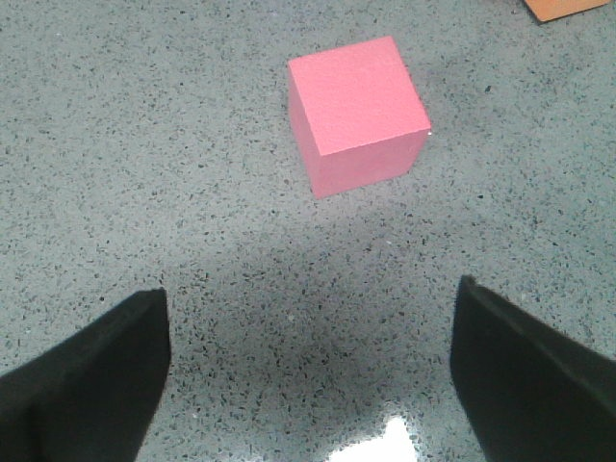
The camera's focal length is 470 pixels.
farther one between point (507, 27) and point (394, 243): Point (507, 27).
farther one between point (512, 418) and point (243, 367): Point (243, 367).
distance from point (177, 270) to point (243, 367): 65 mm.
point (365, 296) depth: 265 mm.
